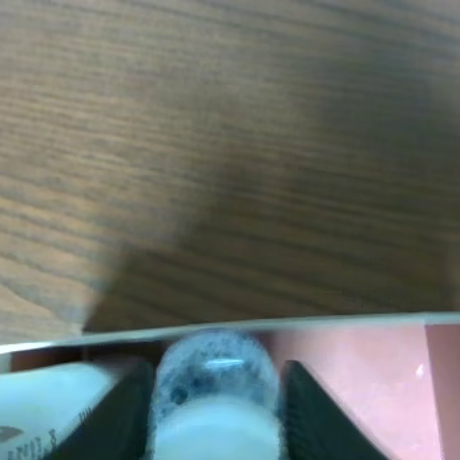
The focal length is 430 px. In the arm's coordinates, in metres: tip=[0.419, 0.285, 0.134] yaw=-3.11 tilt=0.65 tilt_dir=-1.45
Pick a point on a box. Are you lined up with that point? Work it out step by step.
Box: pixel (440, 379)
Spot straight below the gripper: (234, 359)
Error right in the image ≈ 0.108 m
Error up in the image ≈ -0.009 m
Image right, in the arm's axes = (cos(yaw), sin(yaw)) = (cos(-3.11), sin(-3.11)) = (-1.000, -0.032)
Image up, in the arm's axes = (-sin(yaw), cos(yaw)) = (0.032, -1.000)
Move = error right * image right + error up * image up = 0.108 * (-1.000, -0.032) + (-0.009) * (0.032, -1.000) = (-0.108, 0.006) m
Goal = tip + move = (0.419, 0.285) + (-0.108, 0.006) = (0.311, 0.291) m
Distance to move = sqrt((-0.108)^2 + 0.006^2) = 0.108 m
Lined up (within 0.02 m)? 0.108 >= 0.02, so no
